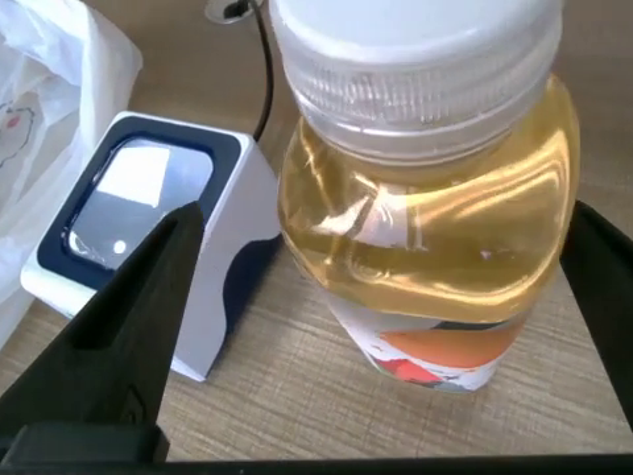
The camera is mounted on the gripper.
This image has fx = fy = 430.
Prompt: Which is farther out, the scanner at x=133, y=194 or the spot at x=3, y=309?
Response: The spot at x=3, y=309.

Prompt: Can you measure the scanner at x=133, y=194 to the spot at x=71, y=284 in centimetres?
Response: 5 centimetres.

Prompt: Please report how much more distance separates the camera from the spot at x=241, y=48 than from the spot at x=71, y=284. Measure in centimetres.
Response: 16 centimetres.

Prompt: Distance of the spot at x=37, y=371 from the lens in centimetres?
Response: 7 centimetres.

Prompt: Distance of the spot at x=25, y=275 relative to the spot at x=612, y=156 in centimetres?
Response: 32 centimetres.

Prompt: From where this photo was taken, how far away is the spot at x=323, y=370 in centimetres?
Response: 22 centimetres.

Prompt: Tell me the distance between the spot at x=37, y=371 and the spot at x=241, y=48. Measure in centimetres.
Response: 34 centimetres.

